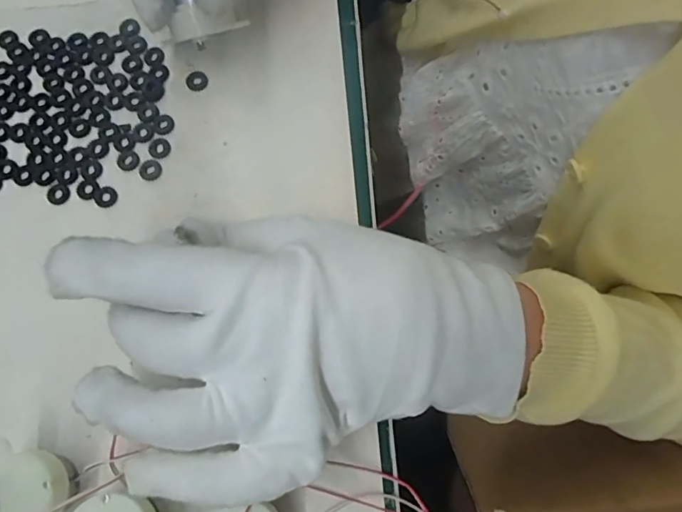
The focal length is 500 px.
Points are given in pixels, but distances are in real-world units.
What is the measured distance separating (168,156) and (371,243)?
119 mm

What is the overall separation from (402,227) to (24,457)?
0.282 meters

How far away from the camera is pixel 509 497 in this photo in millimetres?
262

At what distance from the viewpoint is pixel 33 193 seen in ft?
0.801

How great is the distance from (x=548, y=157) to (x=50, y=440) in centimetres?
27.0

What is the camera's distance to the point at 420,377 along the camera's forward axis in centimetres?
18.2

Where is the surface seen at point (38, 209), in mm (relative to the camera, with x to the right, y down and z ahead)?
(-147, -23, 242)

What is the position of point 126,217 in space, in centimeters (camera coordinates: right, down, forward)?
(-10.3, -1.8, 24.0)

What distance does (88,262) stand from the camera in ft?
0.566

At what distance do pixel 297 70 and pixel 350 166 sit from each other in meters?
0.063

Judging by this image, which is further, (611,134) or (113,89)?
(113,89)

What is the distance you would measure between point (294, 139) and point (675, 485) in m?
0.261

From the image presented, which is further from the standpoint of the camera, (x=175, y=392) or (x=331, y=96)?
(x=331, y=96)

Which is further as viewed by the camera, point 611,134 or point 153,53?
point 153,53

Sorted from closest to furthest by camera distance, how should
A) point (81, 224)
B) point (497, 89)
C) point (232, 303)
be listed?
point (232, 303) → point (81, 224) → point (497, 89)

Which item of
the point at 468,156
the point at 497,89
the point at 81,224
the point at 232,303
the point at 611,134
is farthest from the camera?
the point at 468,156

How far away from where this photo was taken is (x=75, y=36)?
264mm

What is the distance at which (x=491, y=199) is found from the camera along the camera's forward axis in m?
0.329

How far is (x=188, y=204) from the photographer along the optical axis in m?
0.240

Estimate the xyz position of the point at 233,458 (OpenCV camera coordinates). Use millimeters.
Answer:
(-37, 71, 174)

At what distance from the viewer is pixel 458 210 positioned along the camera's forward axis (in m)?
0.363

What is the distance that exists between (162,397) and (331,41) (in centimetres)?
19.5

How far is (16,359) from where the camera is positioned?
22.4 centimetres
